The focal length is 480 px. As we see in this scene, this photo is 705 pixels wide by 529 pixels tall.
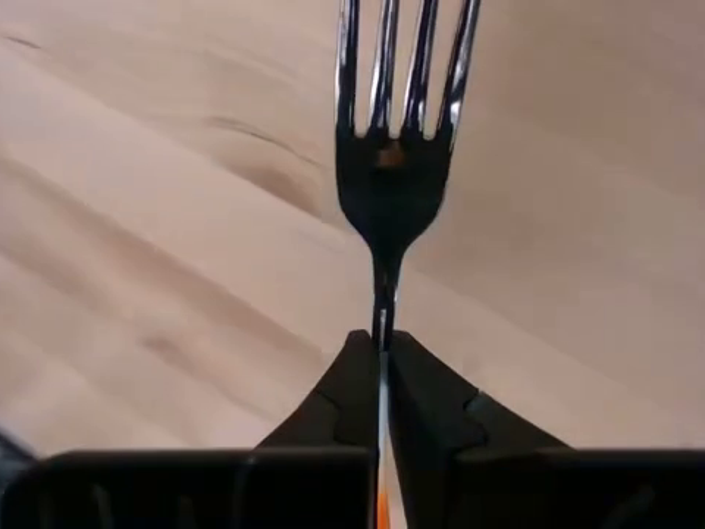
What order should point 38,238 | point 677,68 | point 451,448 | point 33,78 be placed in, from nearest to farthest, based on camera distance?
point 451,448 < point 677,68 < point 33,78 < point 38,238

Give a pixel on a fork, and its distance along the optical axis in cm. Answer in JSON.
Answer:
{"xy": [388, 162], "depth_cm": 9.1}

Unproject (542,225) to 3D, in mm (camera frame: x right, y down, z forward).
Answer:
(43, -9, 110)

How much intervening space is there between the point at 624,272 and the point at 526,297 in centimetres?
2.2

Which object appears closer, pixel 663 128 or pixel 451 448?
pixel 451 448

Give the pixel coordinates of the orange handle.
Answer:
[381,506]

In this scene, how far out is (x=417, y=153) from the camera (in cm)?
9.1

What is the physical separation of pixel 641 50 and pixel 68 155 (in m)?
0.165

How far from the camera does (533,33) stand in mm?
94

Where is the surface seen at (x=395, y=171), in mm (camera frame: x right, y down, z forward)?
(8, -18, 91)

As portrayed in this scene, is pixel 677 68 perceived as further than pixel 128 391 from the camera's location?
No

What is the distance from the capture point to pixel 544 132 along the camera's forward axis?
101 mm

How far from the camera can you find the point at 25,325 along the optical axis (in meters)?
0.220

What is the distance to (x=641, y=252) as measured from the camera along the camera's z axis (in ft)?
0.341

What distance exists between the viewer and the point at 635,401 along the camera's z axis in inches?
4.71

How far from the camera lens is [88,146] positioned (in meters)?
0.153

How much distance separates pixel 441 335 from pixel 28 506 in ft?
0.360

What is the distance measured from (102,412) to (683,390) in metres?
0.235

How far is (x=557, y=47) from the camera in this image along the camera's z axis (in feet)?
0.307
